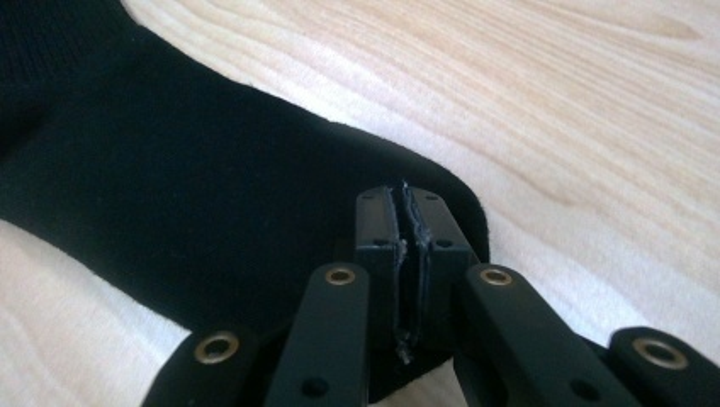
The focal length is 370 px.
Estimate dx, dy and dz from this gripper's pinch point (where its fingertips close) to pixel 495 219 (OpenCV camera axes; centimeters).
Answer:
(3.5, -0.1, 0.6)

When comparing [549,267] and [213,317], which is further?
[549,267]

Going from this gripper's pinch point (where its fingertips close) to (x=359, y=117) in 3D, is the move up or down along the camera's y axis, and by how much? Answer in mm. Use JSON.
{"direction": "up", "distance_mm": 38}

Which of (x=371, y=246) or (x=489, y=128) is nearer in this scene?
(x=371, y=246)

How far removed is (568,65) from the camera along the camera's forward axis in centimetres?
14.2

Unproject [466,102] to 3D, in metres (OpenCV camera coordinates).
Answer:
(0.040, -0.038, 0.137)

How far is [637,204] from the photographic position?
118 millimetres

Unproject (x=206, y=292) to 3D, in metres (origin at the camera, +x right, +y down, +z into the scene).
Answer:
(-0.038, 0.022, 0.092)

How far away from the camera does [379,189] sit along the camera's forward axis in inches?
3.96

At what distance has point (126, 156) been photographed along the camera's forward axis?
4.44 inches

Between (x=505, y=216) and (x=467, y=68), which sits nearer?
(x=505, y=216)

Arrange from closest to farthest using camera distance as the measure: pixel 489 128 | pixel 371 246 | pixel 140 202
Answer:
pixel 371 246
pixel 140 202
pixel 489 128

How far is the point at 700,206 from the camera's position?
11.7 cm

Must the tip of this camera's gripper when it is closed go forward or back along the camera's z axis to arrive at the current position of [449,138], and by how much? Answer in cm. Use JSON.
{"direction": "forward", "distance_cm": 1.9}

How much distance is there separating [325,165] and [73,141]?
0.08 meters

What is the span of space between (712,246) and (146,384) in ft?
0.57

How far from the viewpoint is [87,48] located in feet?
0.47

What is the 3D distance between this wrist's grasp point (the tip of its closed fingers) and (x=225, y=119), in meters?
0.06

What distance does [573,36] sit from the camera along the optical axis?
0.15 metres

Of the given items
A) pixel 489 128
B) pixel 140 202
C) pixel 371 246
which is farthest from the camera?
pixel 489 128

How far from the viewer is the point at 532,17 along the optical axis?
15.2 centimetres

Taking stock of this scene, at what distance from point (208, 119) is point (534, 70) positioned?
0.397 ft

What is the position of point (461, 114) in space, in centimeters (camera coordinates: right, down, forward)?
(3.7, -3.3, 13.5)

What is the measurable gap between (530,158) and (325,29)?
0.10 metres

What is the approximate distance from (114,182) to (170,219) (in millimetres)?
24

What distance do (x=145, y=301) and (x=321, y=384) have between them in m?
0.07

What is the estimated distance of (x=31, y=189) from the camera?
10.8cm
